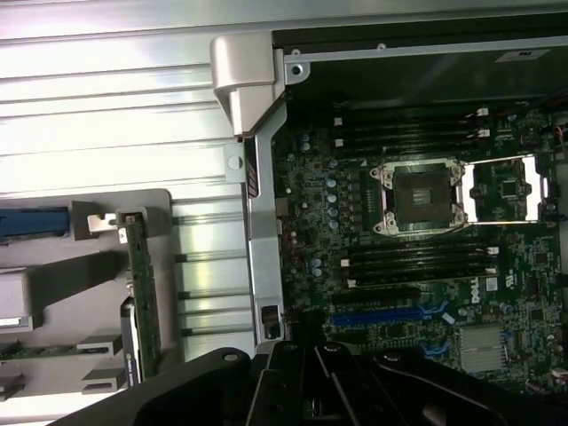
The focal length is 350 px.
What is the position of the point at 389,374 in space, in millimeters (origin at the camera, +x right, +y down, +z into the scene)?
(29, 43, 96)

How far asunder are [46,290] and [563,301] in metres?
0.470

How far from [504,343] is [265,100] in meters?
0.343

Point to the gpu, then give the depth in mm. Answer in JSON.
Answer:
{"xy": [143, 294], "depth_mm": 304}

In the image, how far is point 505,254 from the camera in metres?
0.354

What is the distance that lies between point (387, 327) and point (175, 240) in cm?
23.6

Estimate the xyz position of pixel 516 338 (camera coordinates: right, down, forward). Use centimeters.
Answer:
(24.0, 12.5, 35.6)

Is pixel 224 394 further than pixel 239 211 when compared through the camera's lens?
No

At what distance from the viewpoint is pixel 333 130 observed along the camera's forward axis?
1.118 ft

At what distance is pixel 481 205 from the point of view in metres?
0.349

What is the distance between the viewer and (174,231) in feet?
1.201

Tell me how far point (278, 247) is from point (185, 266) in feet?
0.648

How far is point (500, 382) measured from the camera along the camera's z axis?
1.171ft

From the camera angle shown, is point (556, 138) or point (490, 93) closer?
point (490, 93)

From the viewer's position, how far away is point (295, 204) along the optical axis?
34.8cm

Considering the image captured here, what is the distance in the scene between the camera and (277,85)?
0.659 feet

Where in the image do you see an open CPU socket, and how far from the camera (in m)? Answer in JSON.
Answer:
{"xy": [421, 195], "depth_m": 0.349}

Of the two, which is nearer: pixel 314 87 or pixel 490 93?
pixel 314 87

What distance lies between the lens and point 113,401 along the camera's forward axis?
0.078 m
